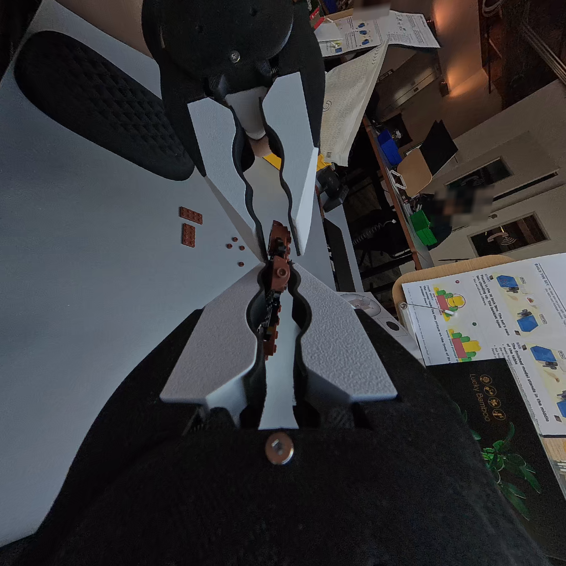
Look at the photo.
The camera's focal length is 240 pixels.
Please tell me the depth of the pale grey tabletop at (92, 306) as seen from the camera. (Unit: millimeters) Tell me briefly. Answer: Looks like 221 millimeters.
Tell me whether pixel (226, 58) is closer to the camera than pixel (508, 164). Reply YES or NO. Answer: YES
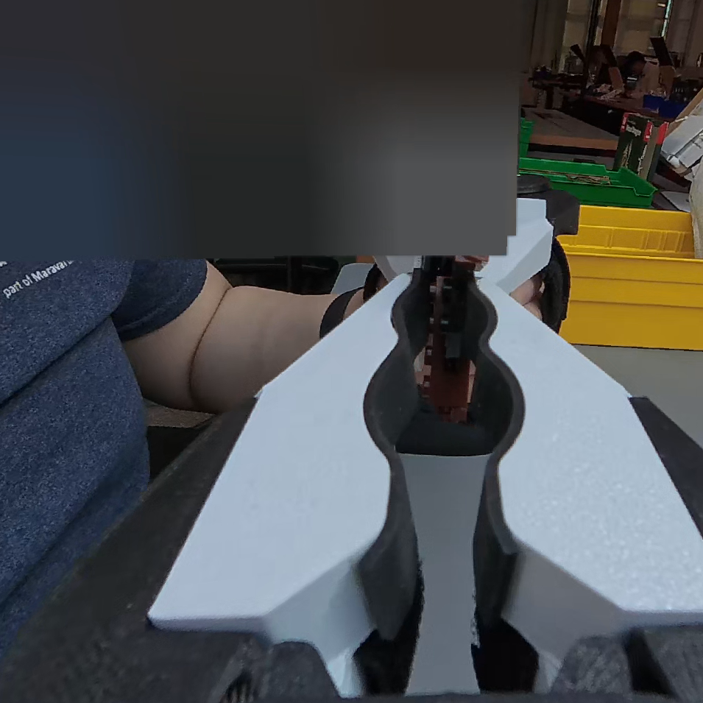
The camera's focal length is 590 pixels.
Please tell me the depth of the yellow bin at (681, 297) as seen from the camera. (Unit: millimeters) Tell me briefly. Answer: Looks like 533 millimeters.
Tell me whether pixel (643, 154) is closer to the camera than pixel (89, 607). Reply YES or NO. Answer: NO
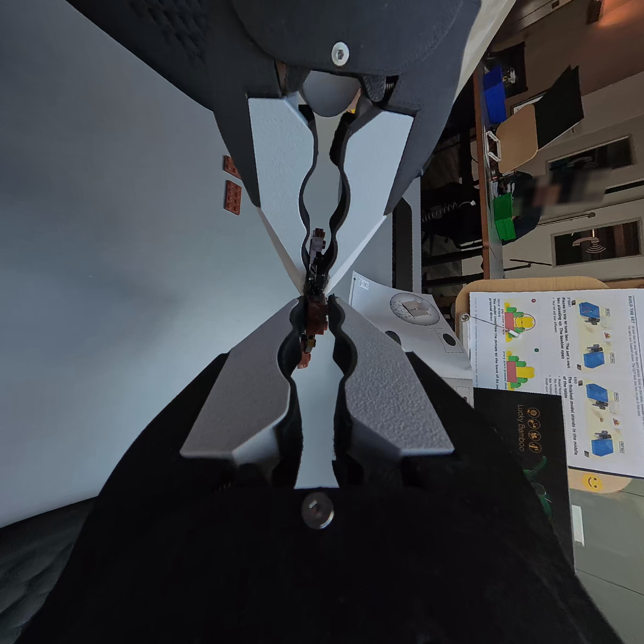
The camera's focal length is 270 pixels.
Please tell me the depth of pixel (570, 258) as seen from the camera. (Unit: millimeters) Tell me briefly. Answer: Looks like 3678 millimeters.
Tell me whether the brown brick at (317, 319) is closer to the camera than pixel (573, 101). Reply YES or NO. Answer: YES
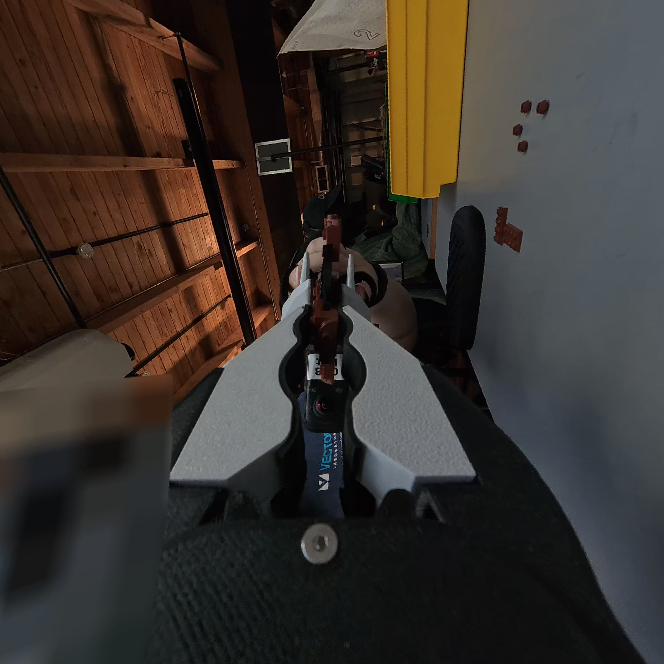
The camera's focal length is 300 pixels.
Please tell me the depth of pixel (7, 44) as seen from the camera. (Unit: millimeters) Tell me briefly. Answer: Looks like 2110 millimeters.
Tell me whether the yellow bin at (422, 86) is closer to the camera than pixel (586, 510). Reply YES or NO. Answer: NO
